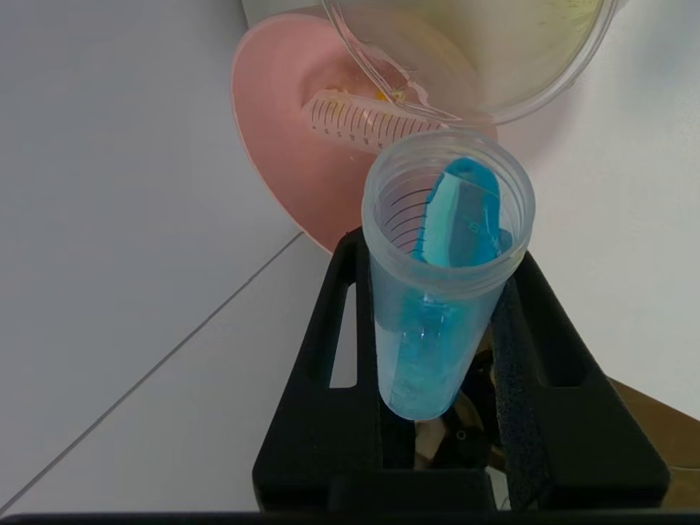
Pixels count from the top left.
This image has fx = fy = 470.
the point at (114, 302) range from camera: 0.325 m
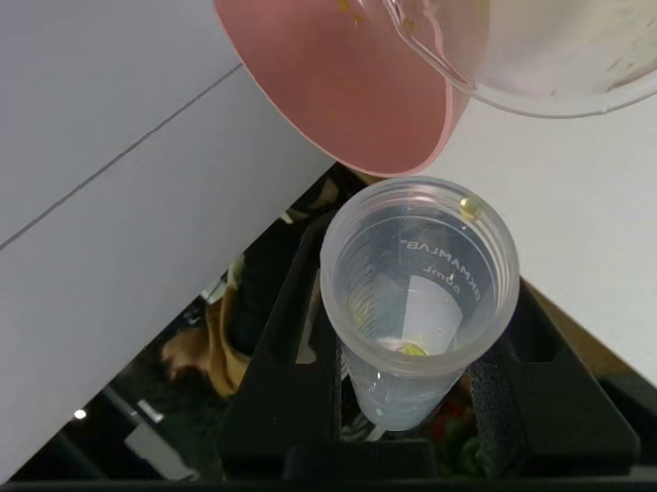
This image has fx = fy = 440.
the point at (382, 167) range from camera: 0.233 m
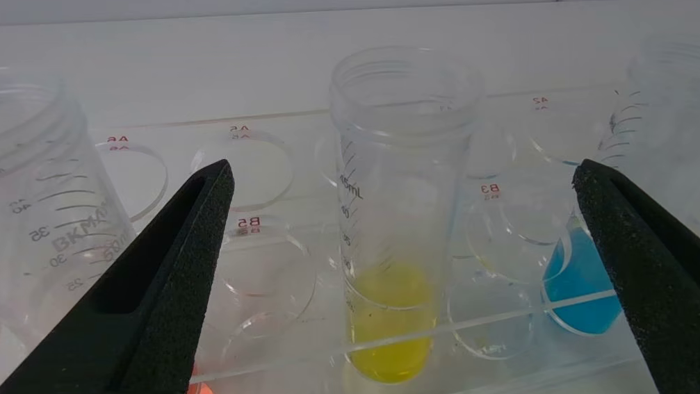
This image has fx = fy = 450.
the point at (4, 349) range from camera: 0.174 m
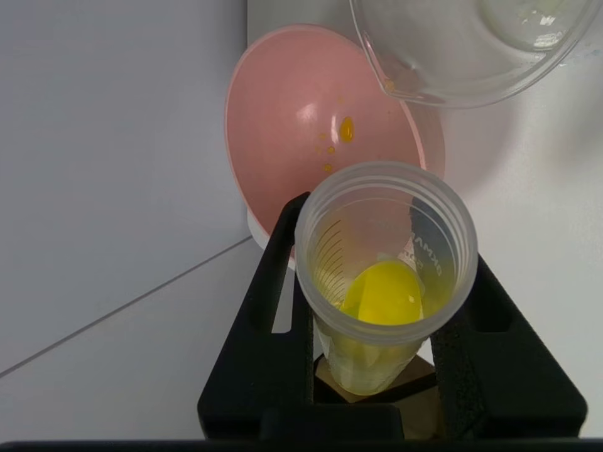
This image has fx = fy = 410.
the point at (601, 107) range from camera: 0.192 m
